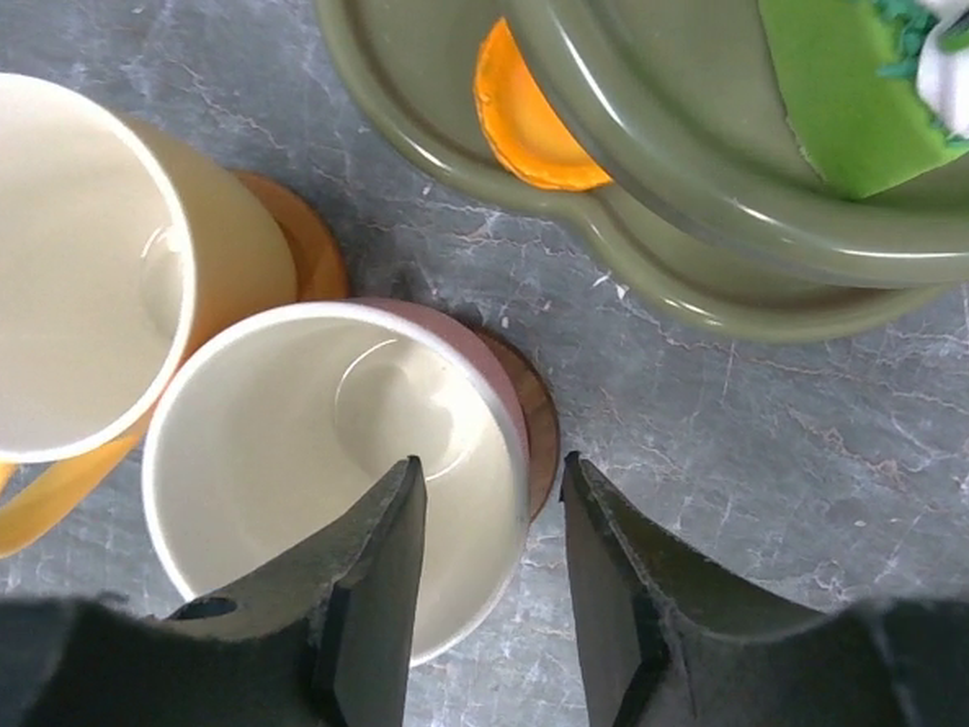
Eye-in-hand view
Which side of the image is free of the green cake, left or right?
left

Moving a pointer rightward across the image, is the green cake reached after the yellow mug?
yes

For a time-of-flight sensor at the lens, would the green cake or the yellow mug return its echo earlier? Answer the green cake or the yellow mug.
the green cake

Suppose a robot drags the coaster at (x=314, y=249) a little to the left. Relative to the image, is that away from the centre or toward the centre?
away from the centre

With 12 o'clock as straight ahead, which is closer to the direction of the yellow mug for a viewer at the camera looking where it looks: 9 o'clock or 3 o'clock?
9 o'clock

Which side of the coaster at (x=314, y=249) would you tap to send it away from the middle of the picture, left or right?
right

